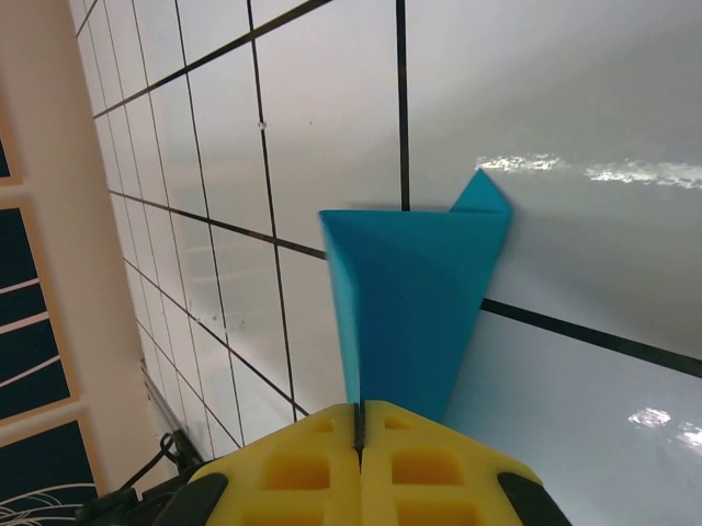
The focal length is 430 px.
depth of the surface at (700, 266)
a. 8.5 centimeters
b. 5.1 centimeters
a

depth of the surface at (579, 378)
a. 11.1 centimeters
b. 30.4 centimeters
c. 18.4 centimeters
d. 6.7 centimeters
a

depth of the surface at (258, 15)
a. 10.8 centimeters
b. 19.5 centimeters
b

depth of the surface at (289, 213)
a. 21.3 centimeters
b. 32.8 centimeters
a

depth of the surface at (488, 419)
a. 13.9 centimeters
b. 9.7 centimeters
a

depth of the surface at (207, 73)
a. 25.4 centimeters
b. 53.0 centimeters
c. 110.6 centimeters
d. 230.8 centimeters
a

